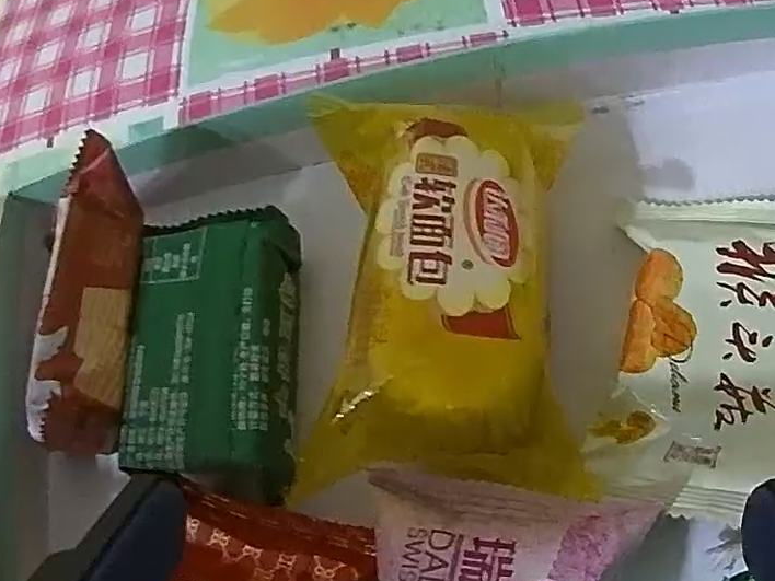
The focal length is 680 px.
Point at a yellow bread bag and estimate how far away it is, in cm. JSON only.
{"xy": [442, 378], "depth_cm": 13.0}
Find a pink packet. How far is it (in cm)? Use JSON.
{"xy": [490, 574], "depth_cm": 12.2}
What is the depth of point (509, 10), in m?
0.23
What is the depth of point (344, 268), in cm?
19.1
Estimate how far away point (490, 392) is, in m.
0.13
